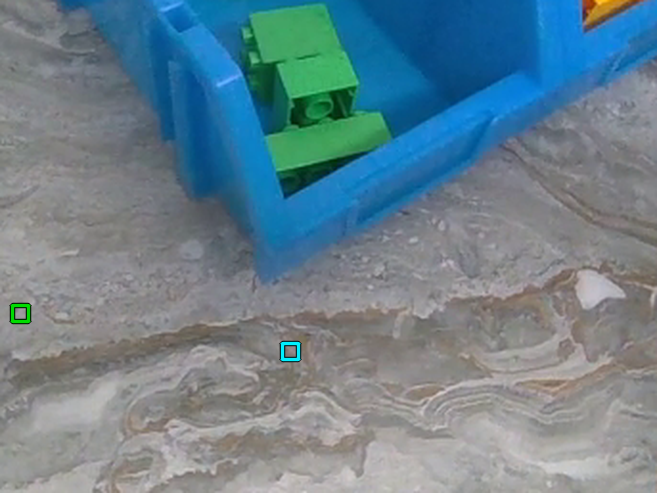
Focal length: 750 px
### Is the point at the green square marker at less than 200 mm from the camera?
no

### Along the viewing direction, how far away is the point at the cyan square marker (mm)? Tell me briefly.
Close to 316 mm.

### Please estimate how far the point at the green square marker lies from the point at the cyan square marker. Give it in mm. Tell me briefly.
It comes to 114 mm.

